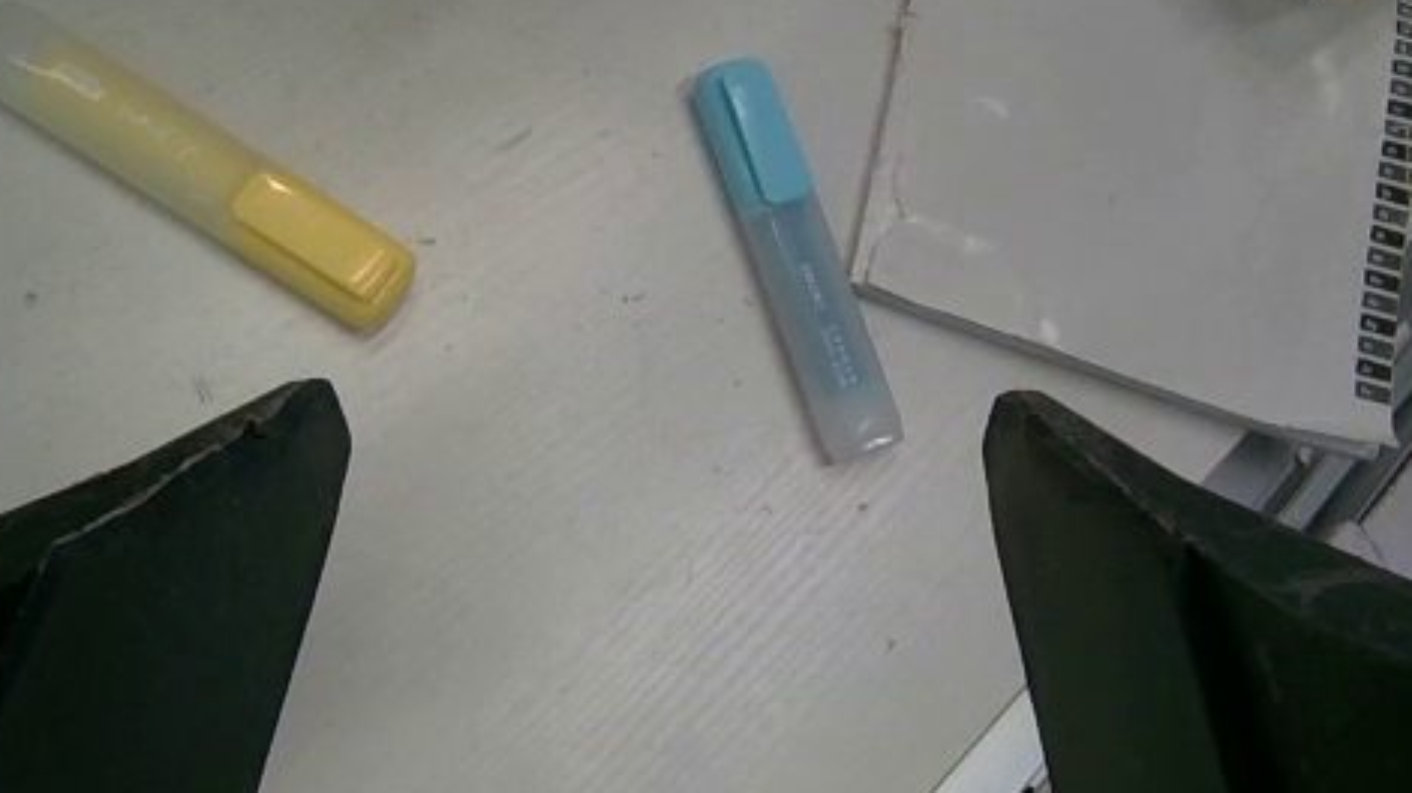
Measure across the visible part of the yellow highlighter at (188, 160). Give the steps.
Physical size ≈ 2.2 cm
Opposite edges: (162, 203), (212, 124)
Apparent size = sqrt((212 - 162)^2 + (203 - 124)^2) = 93 px
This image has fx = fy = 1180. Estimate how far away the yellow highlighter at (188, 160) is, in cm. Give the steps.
Depth = focal length * physical size / apparent size = 1180 * 2.2 / 93 = 27.9 cm
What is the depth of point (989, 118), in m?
0.367
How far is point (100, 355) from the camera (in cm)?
28.0
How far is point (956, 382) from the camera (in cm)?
34.6
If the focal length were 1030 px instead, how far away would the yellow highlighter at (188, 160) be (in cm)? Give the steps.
Depth = focal length * physical size / apparent size = 1030 * 2.2 / 93 = 24.4 cm
